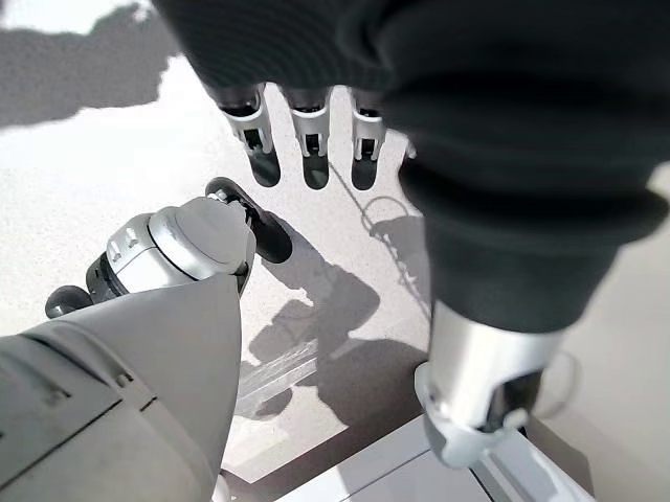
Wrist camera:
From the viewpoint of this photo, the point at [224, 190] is 56.3 centimeters away.
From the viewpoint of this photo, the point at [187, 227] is 26.9 centimeters away.
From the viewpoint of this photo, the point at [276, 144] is 60.3 centimeters away.
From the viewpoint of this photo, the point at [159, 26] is 51.8 centimeters away.
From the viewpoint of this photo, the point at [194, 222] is 28.4 centimeters away.
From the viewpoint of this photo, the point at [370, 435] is 80.3 centimeters away.
